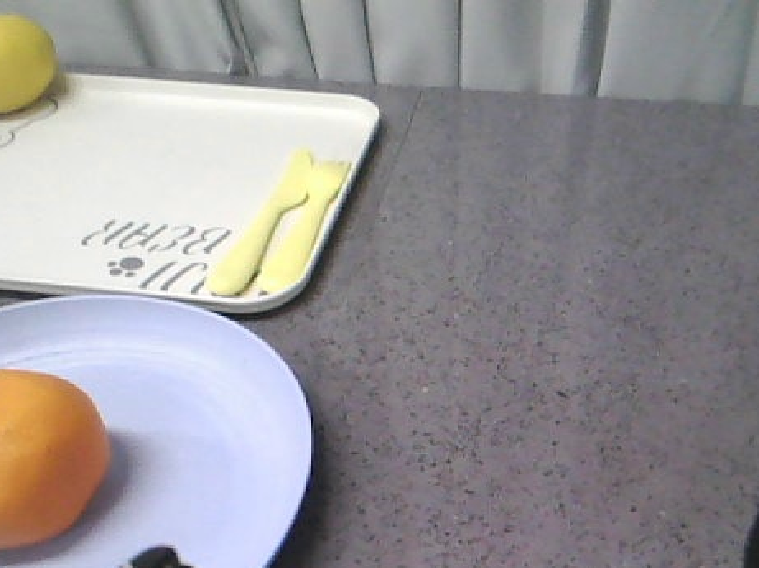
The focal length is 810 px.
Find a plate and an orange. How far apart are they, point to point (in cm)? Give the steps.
Plate: pixel (208, 419), depth ≈ 37.6 cm
Orange: pixel (17, 437), depth ≈ 30.1 cm
Gap in the image plane ≈ 4.8 cm
Depth gap = 37.6 − 30.1 = 7.5 cm
Total distance = √(gap in the image plane² + depth gap²) = √(4.8² + 7.5²) = 8.9 cm
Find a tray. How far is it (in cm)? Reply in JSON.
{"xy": [116, 188], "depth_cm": 53.2}
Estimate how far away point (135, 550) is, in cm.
32.8
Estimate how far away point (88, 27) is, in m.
0.68
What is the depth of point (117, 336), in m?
0.41
